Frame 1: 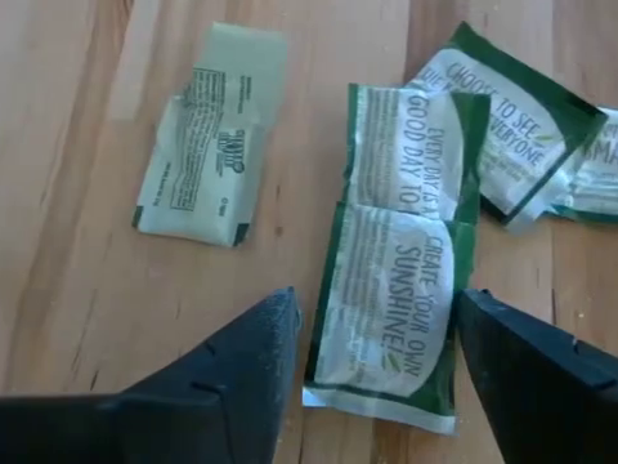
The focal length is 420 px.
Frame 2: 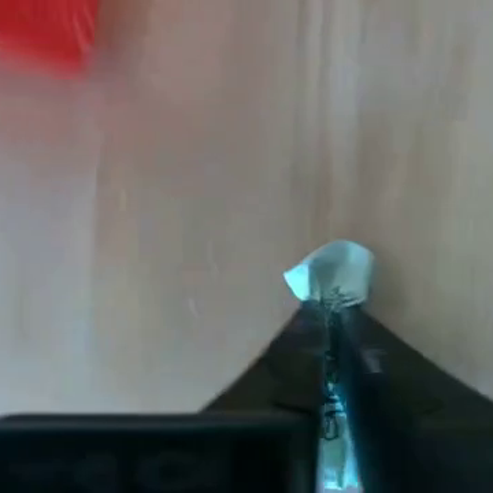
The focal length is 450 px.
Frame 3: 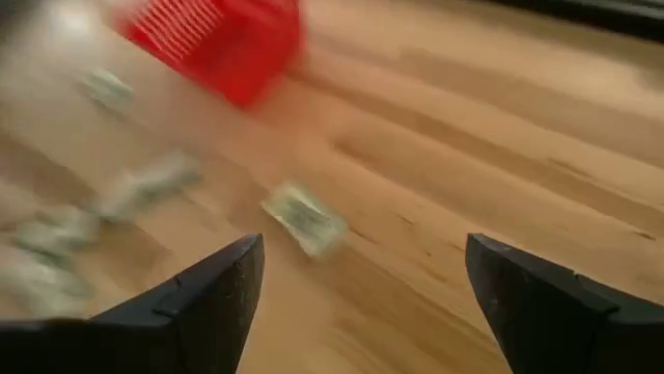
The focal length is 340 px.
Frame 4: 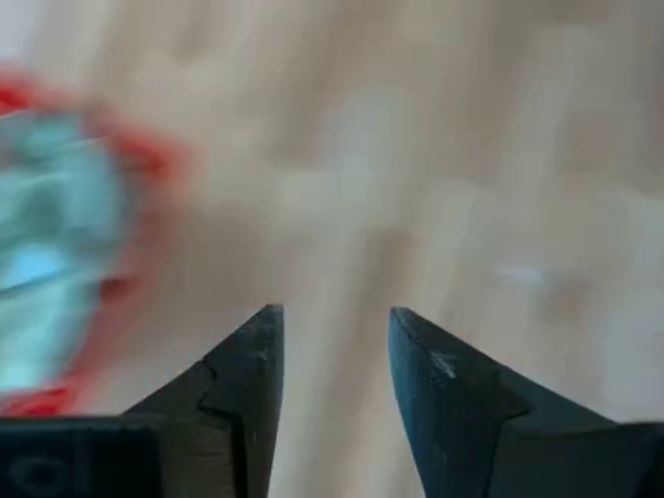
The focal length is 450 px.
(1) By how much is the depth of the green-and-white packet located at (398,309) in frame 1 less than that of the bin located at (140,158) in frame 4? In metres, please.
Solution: 0.163m.
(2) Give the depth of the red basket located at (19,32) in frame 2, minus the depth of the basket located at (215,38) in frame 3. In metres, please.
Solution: -0.230m.
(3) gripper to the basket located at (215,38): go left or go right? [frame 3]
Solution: Left.
